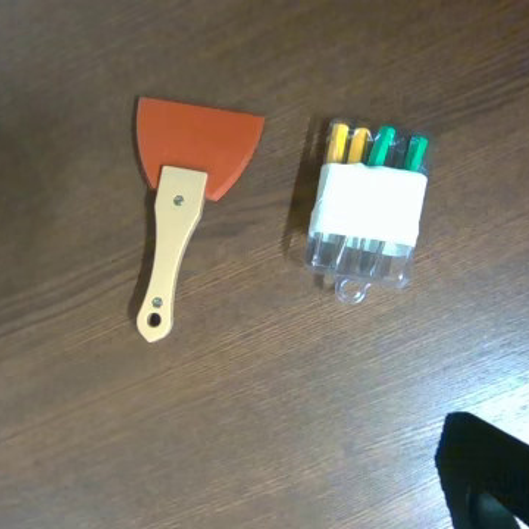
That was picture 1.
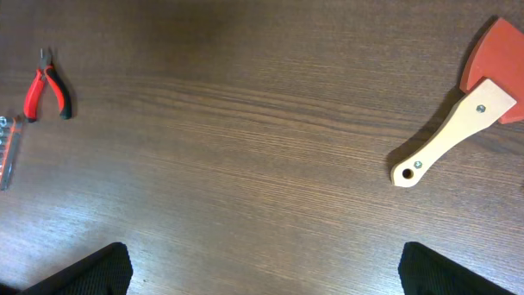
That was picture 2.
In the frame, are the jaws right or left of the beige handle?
left
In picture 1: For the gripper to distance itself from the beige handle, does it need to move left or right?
right
